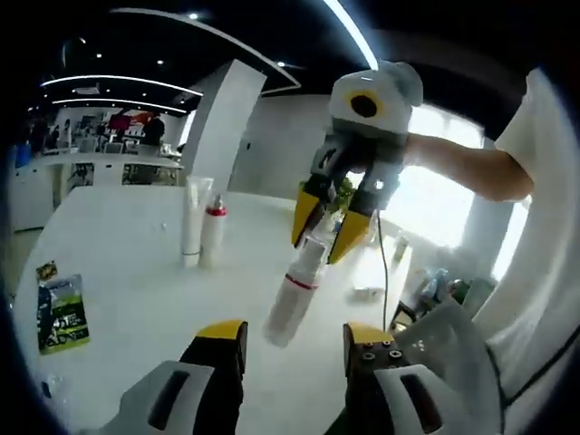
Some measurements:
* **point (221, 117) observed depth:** 217.3 cm
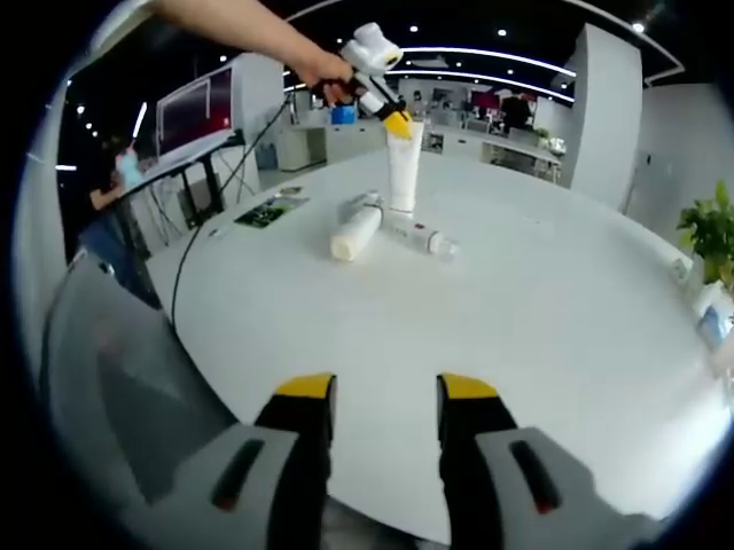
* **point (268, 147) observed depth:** 343.4 cm
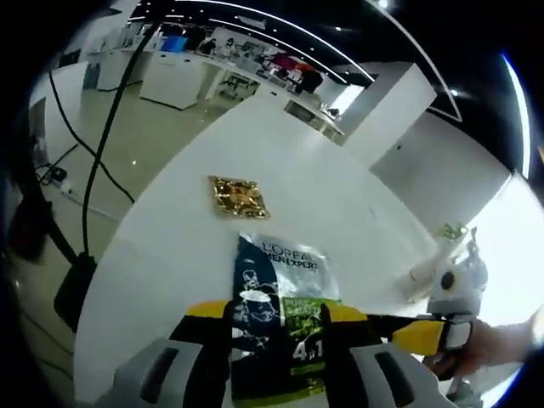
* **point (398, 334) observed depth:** 8.7 cm
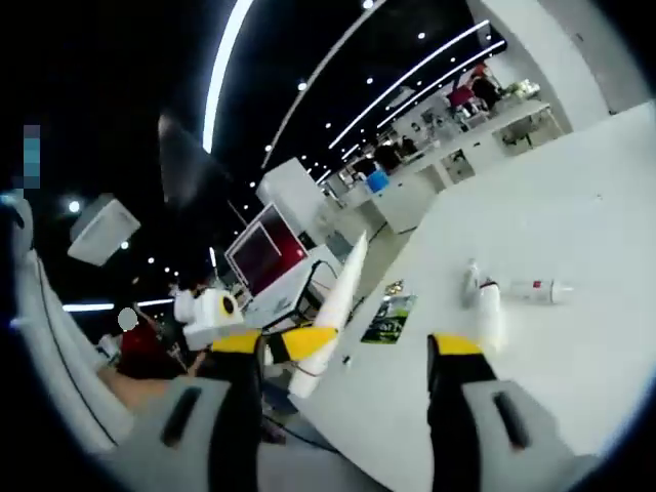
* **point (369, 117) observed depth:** 495.4 cm
